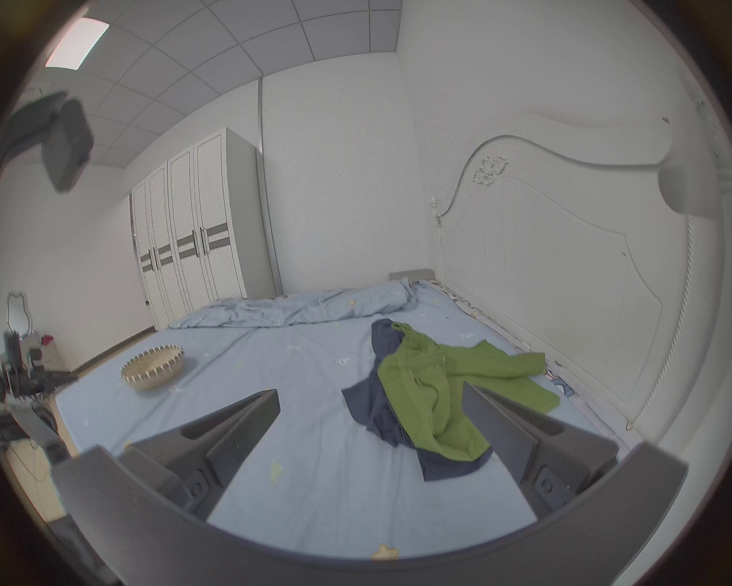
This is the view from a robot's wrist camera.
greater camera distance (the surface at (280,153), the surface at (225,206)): The surface at (280,153).
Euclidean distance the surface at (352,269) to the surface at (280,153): 140 cm.
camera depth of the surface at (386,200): 175 cm.
